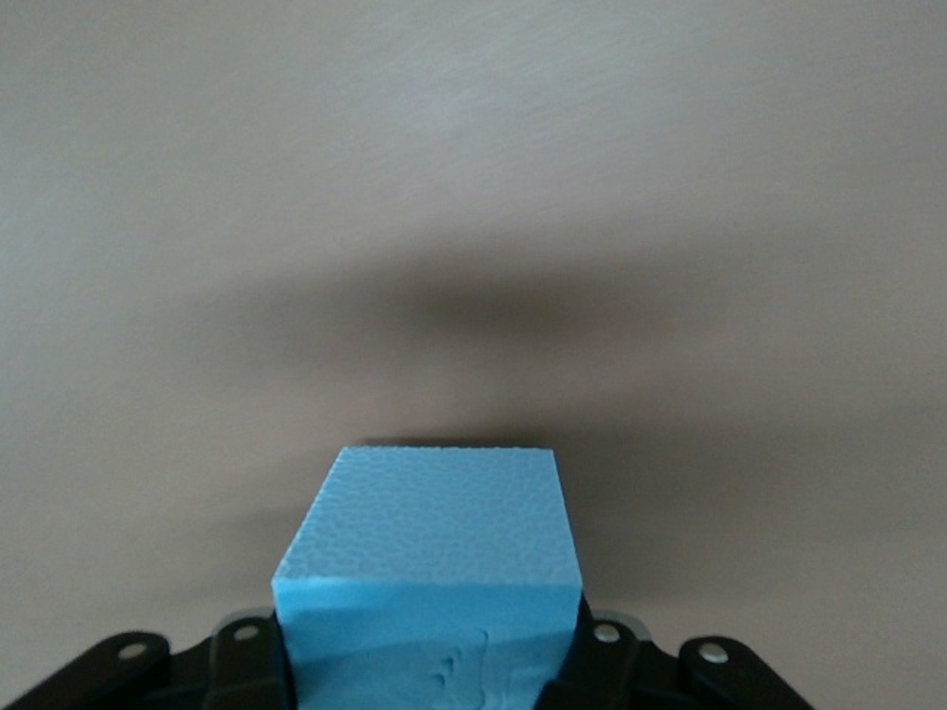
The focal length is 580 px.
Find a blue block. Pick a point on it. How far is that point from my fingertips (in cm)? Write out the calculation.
Where the fingertips would meet: at (442, 578), depth ~ 16.4 cm
Blue block: at (429, 580), depth ~ 10.9 cm
Forward = object depth - fingertip depth = 10.9 - 16.4 = -5.5 cm
Right of the fingertips ~ 0.1 cm
Down from the fingertips ~ -2.0 cm
Distance = sqrt(forward**2 + right**2 + down**2) = sqrt((-5.5)**2 + 0.1**2 + (-2.0)**2) = 5.9 cm
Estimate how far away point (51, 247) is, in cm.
15.9
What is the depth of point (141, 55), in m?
0.143
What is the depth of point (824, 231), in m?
0.149
